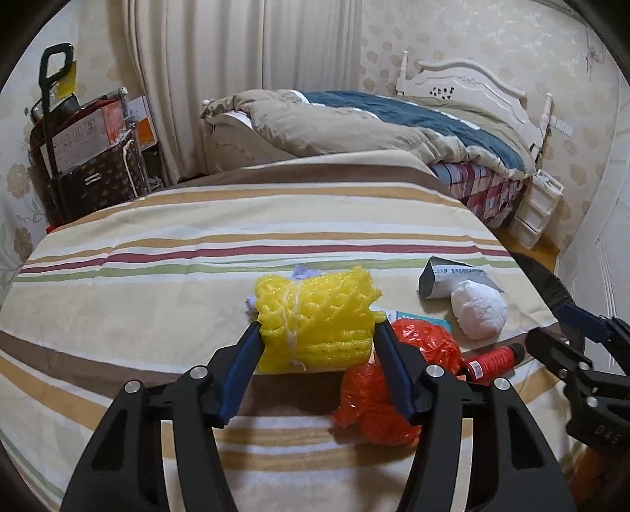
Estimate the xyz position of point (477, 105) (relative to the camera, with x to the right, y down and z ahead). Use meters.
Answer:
(1.388, -1.372, 1.386)

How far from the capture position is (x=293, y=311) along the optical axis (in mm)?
106

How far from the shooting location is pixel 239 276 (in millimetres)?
196

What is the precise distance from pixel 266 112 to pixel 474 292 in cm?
69.9

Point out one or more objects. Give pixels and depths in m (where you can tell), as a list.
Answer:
- yellow foam net [315, 315]
- orange plastic bag [378, 398]: 0.099 m

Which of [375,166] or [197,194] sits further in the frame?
[375,166]

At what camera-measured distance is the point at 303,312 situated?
10.6 cm

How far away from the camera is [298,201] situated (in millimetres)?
281

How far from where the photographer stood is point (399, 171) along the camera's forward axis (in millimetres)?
319

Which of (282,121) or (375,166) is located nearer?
(375,166)

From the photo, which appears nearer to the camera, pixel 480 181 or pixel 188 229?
pixel 188 229

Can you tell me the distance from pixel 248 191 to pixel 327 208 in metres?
0.10

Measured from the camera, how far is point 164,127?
1247 mm

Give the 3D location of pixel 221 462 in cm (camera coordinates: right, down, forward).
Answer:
(-5.4, 11.2, 9.4)

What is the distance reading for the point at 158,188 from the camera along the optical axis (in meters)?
1.38

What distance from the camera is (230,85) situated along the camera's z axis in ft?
4.41

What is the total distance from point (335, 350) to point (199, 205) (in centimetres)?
25.2

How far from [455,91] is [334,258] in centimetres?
235.9
